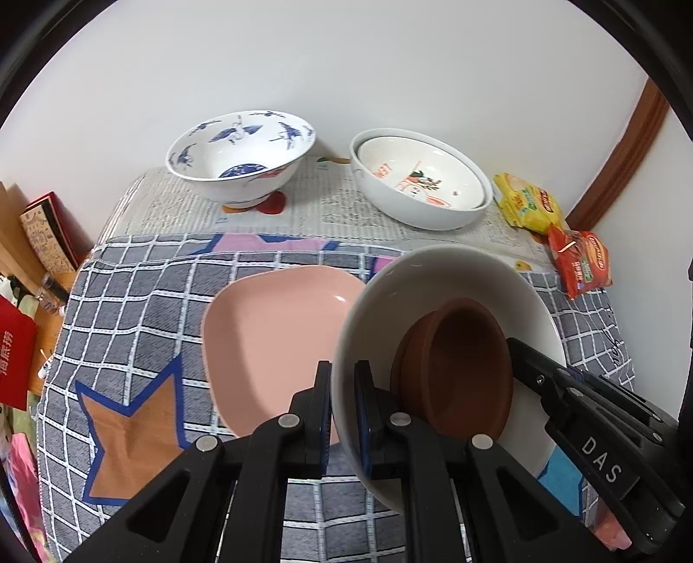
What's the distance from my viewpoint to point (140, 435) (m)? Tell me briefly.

In camera coordinates, point (140, 435) has a depth of 0.153 metres.

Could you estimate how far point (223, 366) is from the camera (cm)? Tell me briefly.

The distance between the lens and point (223, 366) is 17.7 centimetres.

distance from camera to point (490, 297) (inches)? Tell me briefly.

The estimated depth of point (490, 297) from the camera is 5.1 inches.

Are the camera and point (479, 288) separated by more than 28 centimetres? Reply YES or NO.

NO

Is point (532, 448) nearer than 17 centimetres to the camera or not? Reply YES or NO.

YES

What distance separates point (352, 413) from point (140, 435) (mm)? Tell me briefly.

The distance from point (352, 413) to point (140, 435) is 197 millimetres.

